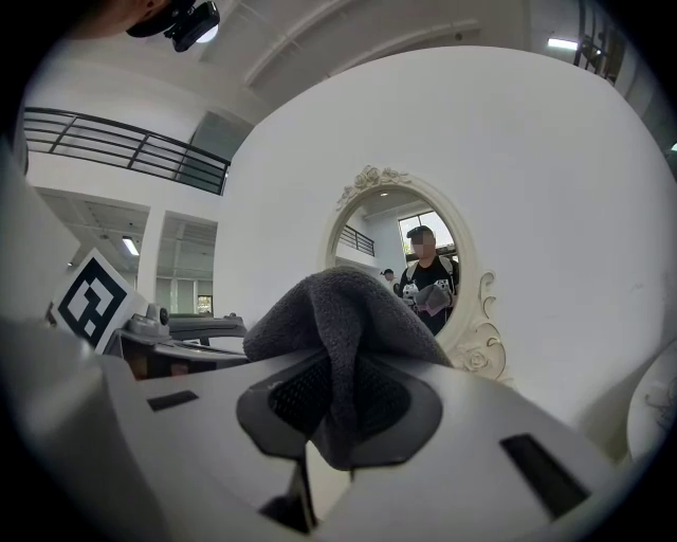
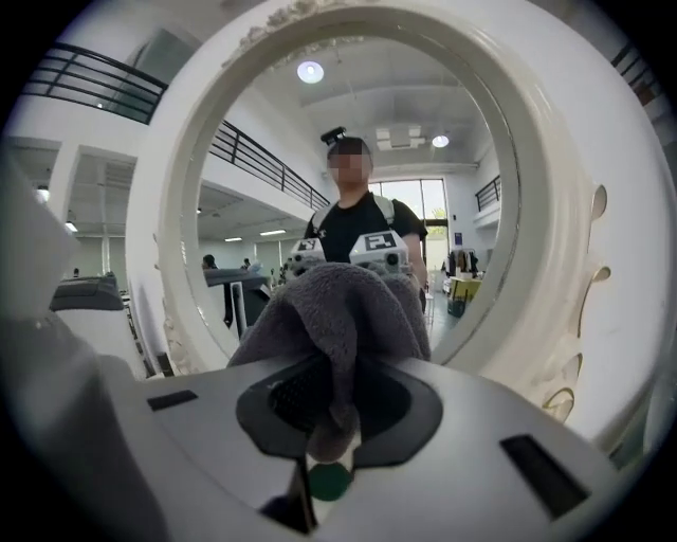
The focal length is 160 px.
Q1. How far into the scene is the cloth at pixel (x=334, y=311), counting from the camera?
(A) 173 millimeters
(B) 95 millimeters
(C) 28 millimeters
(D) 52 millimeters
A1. (B) 95 millimeters

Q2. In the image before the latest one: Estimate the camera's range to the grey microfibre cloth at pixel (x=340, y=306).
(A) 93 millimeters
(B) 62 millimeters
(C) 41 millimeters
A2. (A) 93 millimeters

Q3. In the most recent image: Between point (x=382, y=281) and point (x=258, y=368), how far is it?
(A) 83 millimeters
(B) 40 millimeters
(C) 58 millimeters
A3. (A) 83 millimeters

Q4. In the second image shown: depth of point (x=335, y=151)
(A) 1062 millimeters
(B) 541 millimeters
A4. (B) 541 millimeters

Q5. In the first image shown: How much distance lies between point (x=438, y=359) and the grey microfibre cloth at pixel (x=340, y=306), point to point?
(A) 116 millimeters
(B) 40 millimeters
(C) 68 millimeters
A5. (C) 68 millimeters

